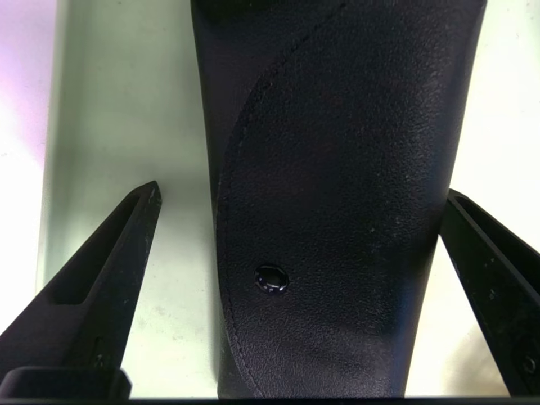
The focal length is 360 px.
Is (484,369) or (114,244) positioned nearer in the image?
(114,244)

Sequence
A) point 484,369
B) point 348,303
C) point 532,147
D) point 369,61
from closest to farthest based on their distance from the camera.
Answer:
point 369,61 → point 348,303 → point 532,147 → point 484,369

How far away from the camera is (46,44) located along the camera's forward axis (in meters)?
0.109

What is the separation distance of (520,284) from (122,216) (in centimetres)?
9.7

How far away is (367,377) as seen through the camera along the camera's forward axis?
0.115m

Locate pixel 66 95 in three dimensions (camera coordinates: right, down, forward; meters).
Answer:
(-0.065, -0.034, 0.114)

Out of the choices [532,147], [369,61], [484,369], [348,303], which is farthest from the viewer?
[484,369]

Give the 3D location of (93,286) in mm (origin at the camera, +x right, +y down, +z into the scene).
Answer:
(-36, 17, 74)

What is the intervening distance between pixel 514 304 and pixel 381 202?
3.6 cm

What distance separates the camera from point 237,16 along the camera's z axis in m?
0.091

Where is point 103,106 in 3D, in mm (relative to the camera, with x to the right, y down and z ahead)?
(-53, -31, 115)

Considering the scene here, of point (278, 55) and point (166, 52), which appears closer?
point (278, 55)

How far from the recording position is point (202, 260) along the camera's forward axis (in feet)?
0.455

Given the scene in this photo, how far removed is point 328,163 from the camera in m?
0.093

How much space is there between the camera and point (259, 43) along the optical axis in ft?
0.291

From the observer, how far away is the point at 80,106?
11.5 centimetres

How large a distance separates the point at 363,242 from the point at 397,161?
0.077 ft

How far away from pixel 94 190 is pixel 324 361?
9.6 centimetres

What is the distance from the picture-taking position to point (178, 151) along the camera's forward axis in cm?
12.2

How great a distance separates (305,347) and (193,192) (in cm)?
6.4

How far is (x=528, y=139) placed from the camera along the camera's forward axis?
5.01 inches

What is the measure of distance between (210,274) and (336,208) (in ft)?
0.216

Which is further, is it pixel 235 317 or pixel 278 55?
pixel 235 317
